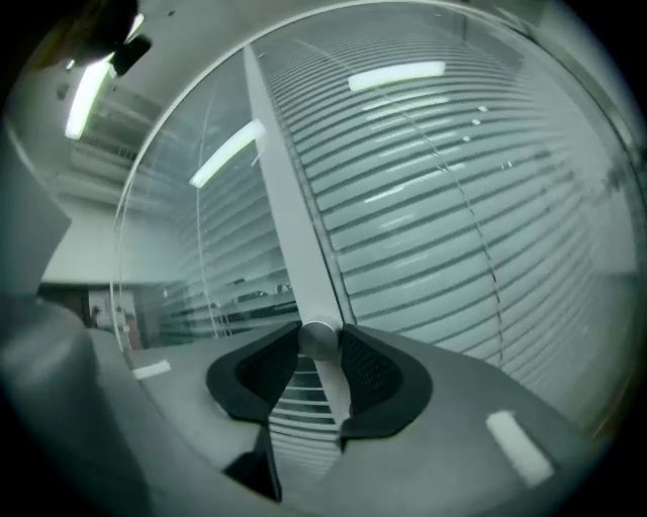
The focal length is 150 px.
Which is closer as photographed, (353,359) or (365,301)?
(353,359)

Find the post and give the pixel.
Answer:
[288,212]

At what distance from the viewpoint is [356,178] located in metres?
0.171

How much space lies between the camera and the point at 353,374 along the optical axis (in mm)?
83

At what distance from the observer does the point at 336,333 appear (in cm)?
10.2

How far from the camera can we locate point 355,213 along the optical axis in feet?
0.550

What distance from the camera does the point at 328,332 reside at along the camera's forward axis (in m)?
0.103

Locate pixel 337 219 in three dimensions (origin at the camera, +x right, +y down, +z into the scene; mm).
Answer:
(14, -41, 169)

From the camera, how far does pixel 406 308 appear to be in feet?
0.462

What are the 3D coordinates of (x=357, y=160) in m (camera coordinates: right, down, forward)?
(0.042, -0.122, 0.173)

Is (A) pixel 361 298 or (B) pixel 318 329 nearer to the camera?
(B) pixel 318 329

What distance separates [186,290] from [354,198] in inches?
14.91

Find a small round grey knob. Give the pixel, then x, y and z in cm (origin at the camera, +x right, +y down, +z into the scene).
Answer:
(318, 338), at (-0.4, 6.0, 10.3)

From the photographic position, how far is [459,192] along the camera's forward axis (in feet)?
0.447

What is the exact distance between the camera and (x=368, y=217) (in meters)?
0.164

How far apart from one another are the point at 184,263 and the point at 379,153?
0.428 m

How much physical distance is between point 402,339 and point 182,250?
434mm

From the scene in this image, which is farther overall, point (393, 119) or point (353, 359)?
point (393, 119)

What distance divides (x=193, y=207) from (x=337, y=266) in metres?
0.357
